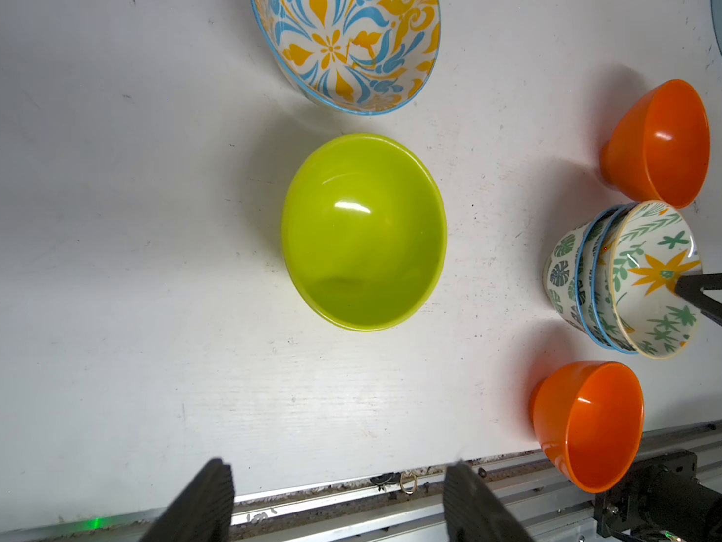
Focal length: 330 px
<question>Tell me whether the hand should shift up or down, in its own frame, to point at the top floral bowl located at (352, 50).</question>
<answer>up</answer>
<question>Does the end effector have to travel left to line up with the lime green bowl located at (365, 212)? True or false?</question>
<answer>false</answer>
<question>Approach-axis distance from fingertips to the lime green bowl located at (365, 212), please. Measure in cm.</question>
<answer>17.7</answer>
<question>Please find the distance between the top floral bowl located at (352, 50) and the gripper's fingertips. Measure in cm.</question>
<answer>26.0</answer>
